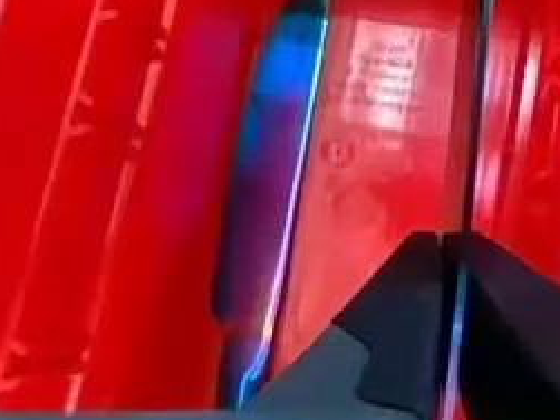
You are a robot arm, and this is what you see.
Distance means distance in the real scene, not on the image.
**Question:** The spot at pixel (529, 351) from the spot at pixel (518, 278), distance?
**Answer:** They're about 18 millimetres apart.

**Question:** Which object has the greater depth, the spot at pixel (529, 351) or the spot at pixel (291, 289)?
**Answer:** The spot at pixel (291, 289), by depth.

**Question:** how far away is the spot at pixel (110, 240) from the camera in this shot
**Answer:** Approximately 158 millimetres.

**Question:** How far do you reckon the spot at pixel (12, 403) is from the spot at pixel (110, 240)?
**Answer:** It comes to 35 millimetres.

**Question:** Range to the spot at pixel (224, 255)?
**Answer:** Looks like 189 millimetres.

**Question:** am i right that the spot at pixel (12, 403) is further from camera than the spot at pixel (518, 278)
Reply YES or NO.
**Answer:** YES

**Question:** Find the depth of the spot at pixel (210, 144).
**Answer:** Roughly 185 millimetres.

